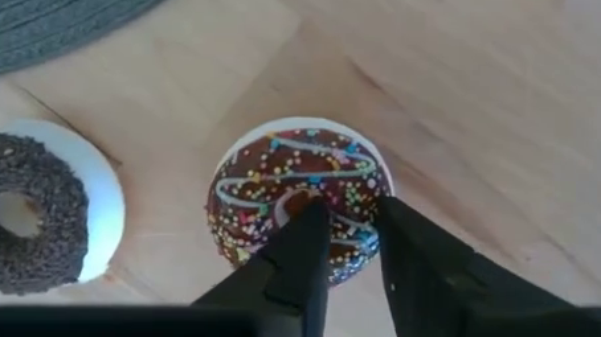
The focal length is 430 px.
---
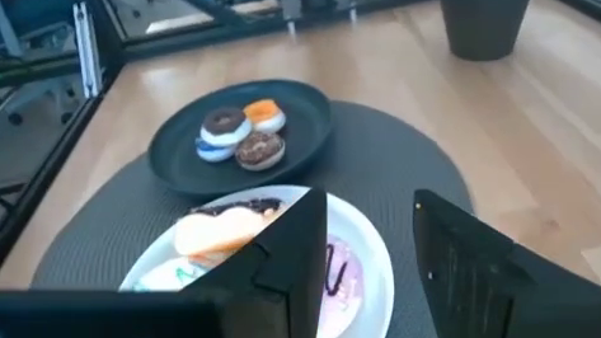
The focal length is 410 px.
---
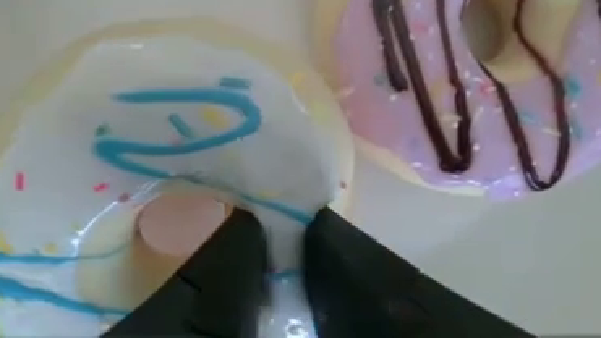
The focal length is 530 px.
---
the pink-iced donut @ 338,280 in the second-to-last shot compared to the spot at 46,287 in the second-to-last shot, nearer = pink-iced donut @ 338,280 in the second-to-last shot
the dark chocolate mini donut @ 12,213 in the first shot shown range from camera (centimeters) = 12
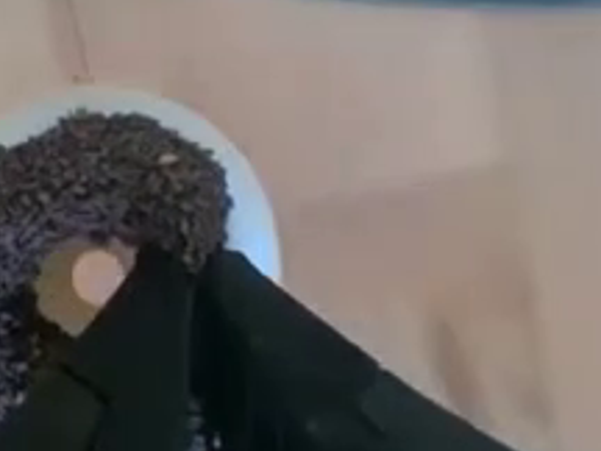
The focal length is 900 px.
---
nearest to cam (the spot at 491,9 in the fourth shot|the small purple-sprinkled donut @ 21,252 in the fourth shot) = small purple-sprinkled donut @ 21,252 in the fourth shot
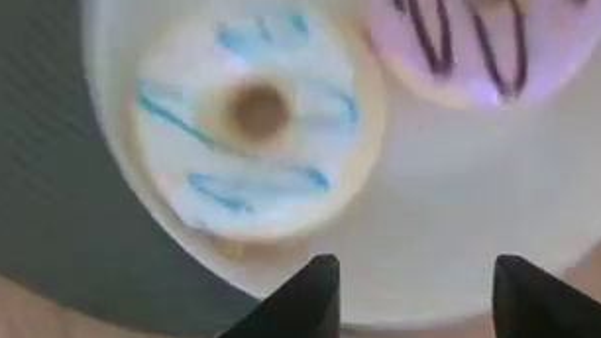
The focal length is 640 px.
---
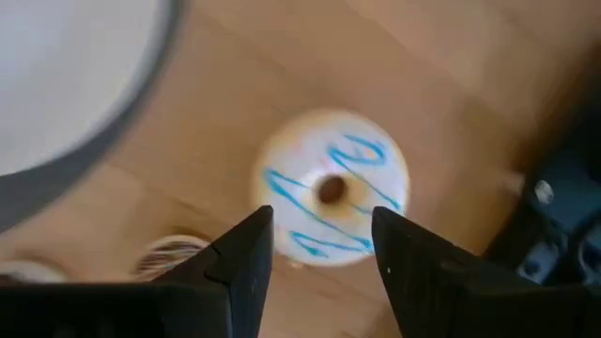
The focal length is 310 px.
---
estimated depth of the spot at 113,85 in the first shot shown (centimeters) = 12
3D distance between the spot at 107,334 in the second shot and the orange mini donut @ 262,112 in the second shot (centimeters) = 42
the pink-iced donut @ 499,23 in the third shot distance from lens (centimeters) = 13
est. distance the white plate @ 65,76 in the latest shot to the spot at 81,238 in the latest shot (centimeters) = 9
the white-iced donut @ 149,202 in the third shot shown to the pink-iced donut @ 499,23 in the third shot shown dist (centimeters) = 9
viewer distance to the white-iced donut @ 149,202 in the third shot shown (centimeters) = 10
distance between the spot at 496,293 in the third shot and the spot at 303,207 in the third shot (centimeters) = 8
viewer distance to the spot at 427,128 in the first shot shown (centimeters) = 12
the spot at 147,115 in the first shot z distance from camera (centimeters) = 13
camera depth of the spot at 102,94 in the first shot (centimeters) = 13
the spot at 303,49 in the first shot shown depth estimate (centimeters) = 12
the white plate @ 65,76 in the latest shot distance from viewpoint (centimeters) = 14
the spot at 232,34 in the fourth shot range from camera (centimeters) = 15
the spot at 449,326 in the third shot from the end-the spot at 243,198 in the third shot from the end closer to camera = spot at 243,198 in the third shot from the end
